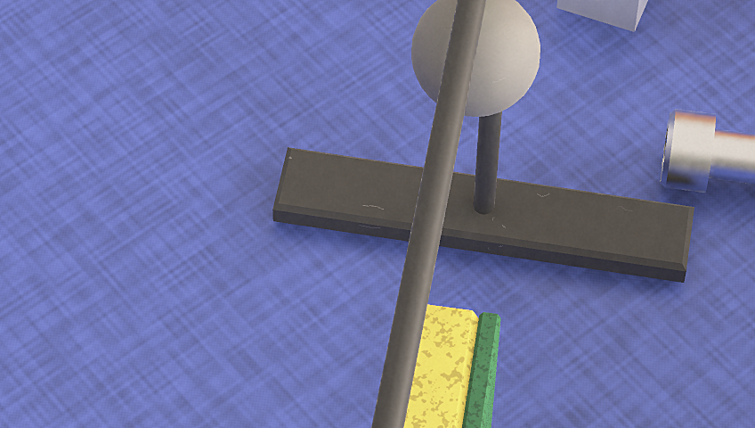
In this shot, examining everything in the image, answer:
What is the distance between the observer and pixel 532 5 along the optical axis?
1.042 metres

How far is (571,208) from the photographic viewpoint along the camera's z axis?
972mm

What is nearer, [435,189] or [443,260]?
[435,189]

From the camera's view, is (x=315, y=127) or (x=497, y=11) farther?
(x=315, y=127)

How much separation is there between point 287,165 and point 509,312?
105 millimetres

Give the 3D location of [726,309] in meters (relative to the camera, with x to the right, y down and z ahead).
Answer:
(0.133, 0.036, 0.961)

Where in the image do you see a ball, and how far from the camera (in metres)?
[495, 54], 0.759 metres

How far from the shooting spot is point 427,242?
0.680m

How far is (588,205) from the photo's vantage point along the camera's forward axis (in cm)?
97.3

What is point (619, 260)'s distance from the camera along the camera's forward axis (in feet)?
3.152

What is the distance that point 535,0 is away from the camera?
104.4 centimetres

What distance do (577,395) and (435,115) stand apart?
25.9 cm

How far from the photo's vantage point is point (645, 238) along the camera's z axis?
3.164 ft

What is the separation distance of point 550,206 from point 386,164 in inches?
2.60

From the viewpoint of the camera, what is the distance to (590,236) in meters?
0.965

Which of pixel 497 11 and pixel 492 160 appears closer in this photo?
pixel 497 11

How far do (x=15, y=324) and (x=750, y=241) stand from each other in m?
0.284

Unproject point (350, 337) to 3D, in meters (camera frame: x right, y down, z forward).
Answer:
(-0.010, 0.047, 0.953)
